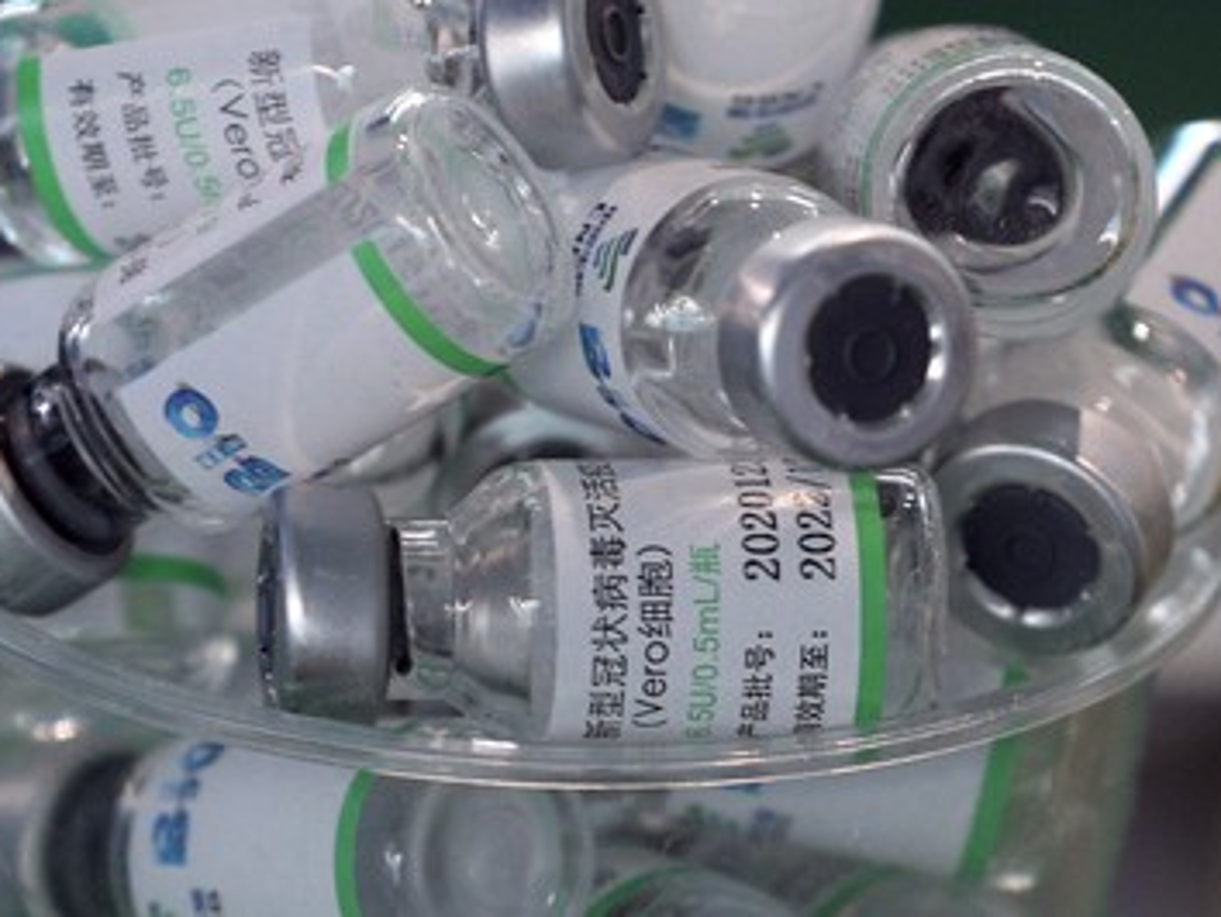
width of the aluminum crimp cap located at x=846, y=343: 12 mm.
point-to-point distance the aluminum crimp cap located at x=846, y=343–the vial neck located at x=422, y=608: 28 mm.
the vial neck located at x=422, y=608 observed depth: 220 mm.
